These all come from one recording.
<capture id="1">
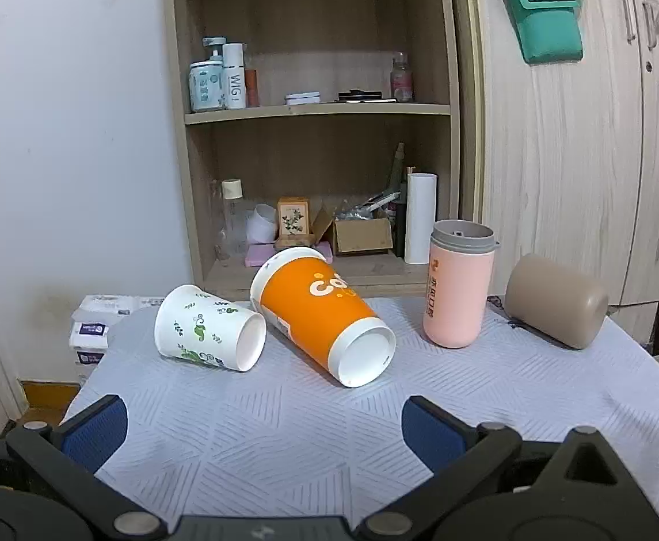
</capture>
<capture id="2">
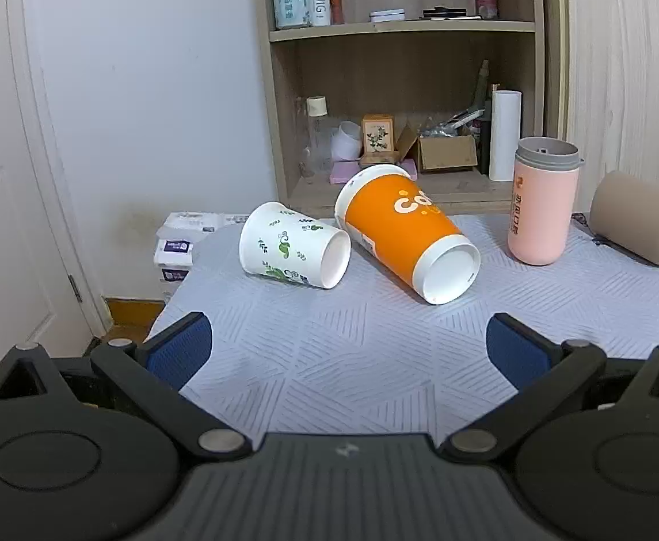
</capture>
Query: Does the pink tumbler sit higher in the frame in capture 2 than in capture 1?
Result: yes
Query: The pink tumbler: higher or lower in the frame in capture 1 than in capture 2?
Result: lower
